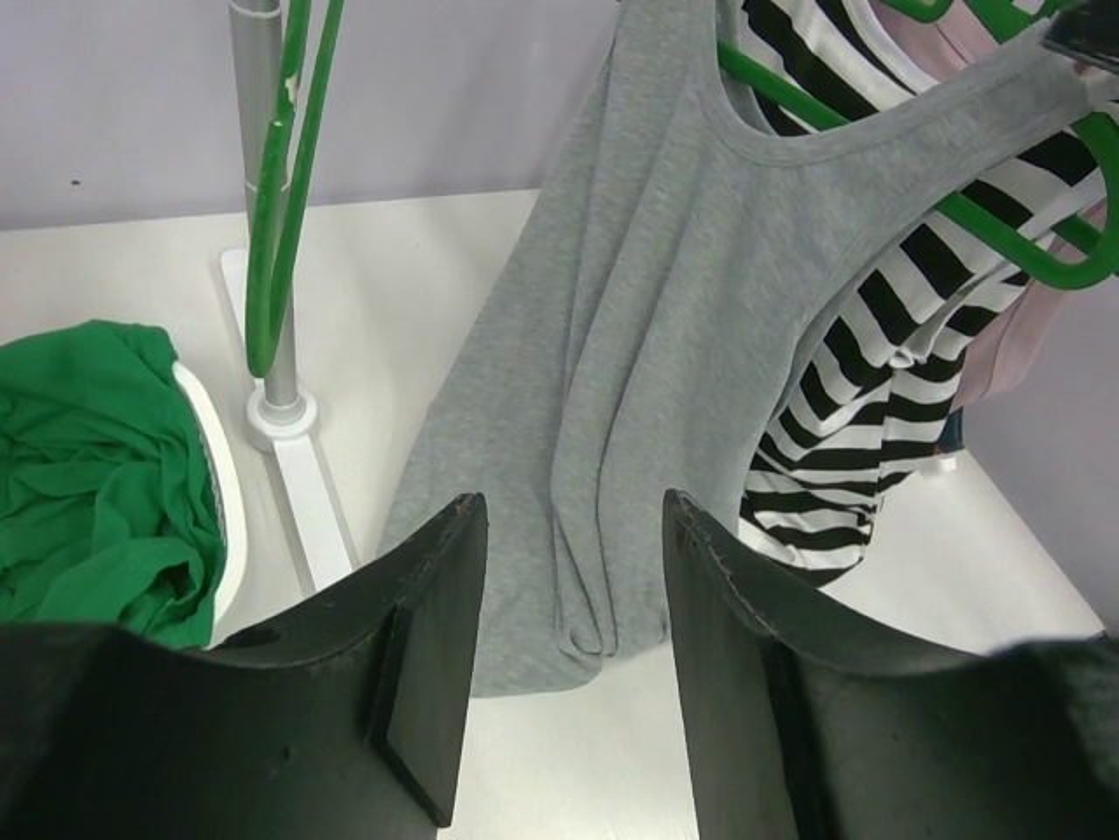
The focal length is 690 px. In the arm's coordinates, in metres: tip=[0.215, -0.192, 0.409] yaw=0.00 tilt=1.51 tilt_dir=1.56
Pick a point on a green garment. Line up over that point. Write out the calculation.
Green garment: pixel (111, 538)
Spot straight below the gripper: (416, 786)
Offset right in the picture ≈ -0.211 m
Offset up in the picture ≈ 0.115 m
Picture right, in the arm's axes = (cos(yaw), sin(yaw)) = (cos(0.00), sin(0.00)) = (1.000, 0.000)
Picture up, in the arm's axes = (-sin(yaw), cos(yaw)) = (0.000, 1.000)
Move = offset right * picture right + offset up * picture up = -0.211 * (1.000, 0.000) + 0.115 * (0.000, 1.000) = (-0.211, 0.115) m
Goal = tip + move = (0.215, -0.192) + (-0.211, 0.115) = (0.004, -0.077) m
Distance to move = sqrt((-0.211)^2 + 0.115^2) = 0.240 m
Already lined up (within 0.02 m)? 0.240 >= 0.02, so no
